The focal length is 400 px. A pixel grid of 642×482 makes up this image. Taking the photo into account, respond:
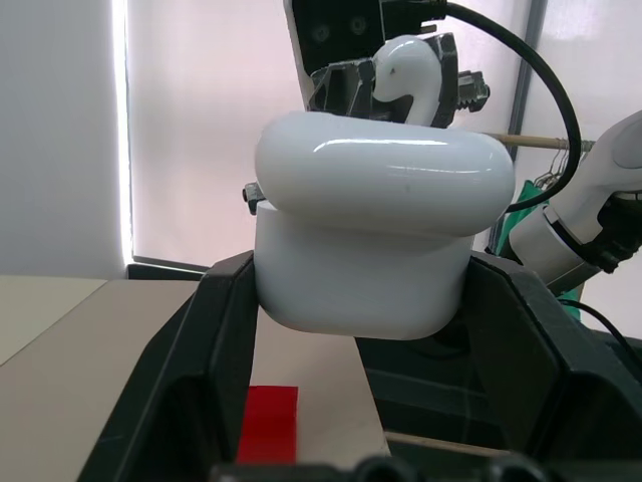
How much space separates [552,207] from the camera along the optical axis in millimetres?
303

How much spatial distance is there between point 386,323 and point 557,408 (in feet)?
0.120

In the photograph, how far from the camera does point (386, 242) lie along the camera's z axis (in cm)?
8.6

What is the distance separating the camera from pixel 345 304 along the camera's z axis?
9.0cm

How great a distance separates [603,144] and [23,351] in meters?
0.577

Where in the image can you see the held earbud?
[407,75]

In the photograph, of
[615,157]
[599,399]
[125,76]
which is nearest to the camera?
[599,399]

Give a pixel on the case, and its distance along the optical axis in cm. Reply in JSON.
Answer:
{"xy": [363, 232], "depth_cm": 8.5}

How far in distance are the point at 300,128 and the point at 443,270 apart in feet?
0.145

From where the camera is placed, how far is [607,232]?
0.916ft

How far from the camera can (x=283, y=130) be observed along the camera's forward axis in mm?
75

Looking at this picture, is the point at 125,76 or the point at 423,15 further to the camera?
the point at 125,76

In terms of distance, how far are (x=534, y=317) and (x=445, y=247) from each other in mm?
25

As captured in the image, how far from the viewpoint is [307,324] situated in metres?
0.092

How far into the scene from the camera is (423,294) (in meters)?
0.089

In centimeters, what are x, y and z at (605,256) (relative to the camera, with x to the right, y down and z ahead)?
(20.5, 1.0, 28.0)

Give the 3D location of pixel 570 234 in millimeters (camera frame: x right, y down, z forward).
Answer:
(186, -6, 291)

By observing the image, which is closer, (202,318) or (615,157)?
(202,318)

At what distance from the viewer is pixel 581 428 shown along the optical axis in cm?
6.4
